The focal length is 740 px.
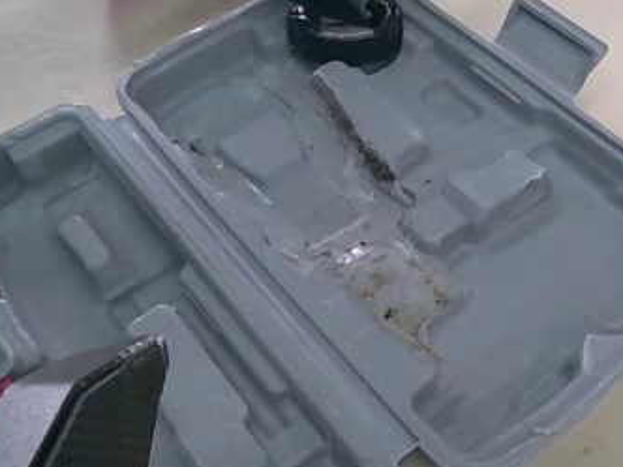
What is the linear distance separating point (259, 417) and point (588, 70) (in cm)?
15.9

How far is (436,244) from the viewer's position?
0.237m

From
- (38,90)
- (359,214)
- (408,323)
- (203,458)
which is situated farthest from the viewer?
(38,90)

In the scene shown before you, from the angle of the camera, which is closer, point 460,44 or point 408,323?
point 408,323

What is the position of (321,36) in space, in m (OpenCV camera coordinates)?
(0.004, -0.074, 0.285)

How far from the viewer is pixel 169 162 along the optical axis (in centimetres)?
25.9

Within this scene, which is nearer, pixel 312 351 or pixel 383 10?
pixel 312 351

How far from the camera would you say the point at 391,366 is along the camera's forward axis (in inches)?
8.02

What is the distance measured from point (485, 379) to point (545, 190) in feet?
0.240

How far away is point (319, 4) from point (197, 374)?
5.86 inches

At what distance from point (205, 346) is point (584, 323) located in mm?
112

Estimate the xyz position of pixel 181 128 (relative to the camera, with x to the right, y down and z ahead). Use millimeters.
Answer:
(-49, -40, 287)

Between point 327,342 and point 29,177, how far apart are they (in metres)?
0.128

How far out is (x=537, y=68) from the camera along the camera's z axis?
0.266 m

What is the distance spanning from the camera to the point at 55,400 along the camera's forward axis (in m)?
0.075

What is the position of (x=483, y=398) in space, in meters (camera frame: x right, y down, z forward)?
(0.048, 0.046, 0.201)

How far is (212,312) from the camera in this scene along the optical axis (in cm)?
22.2

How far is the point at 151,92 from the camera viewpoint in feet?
0.942

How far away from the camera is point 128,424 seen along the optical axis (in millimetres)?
88

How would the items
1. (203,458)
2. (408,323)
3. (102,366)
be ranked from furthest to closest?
1. (408,323)
2. (203,458)
3. (102,366)

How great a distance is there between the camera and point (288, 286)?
0.223m

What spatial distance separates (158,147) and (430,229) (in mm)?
99

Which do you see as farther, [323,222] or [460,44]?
[460,44]
